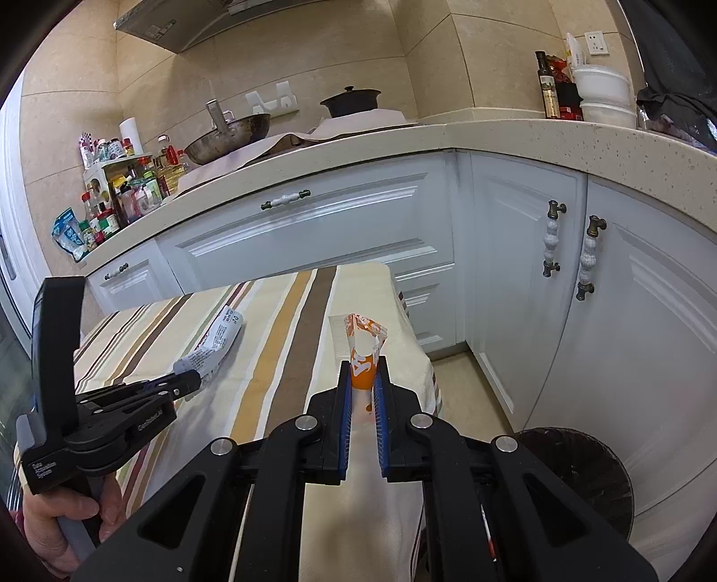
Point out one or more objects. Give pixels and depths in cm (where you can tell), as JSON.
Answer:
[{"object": "white corner cabinets", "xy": [516, 278], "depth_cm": 47.9}, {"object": "trash bin", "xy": [578, 466]}, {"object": "clear orange-printed wrapper", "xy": [364, 347]}]

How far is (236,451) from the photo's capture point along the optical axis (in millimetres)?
62

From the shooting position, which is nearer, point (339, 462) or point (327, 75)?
point (339, 462)

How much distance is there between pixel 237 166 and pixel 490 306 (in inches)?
28.02

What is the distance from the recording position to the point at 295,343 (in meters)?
0.262

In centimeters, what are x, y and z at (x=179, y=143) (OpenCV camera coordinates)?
(-80.3, -69.6, 86.1)

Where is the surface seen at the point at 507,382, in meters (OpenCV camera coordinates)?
(0.371, 0.207, 0.611)

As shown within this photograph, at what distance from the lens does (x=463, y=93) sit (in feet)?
1.857

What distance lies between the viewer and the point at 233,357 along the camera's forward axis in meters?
0.260

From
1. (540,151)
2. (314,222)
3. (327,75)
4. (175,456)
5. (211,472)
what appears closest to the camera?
(211,472)

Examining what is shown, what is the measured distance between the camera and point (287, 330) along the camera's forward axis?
0.283m

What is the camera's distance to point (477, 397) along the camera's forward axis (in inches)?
31.50

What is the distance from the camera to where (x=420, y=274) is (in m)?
0.739

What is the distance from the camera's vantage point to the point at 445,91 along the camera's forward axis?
25.73 inches

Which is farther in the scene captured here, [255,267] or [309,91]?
[309,91]

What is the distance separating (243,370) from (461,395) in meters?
0.771

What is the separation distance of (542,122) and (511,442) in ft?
1.200

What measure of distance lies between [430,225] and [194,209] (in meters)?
0.585
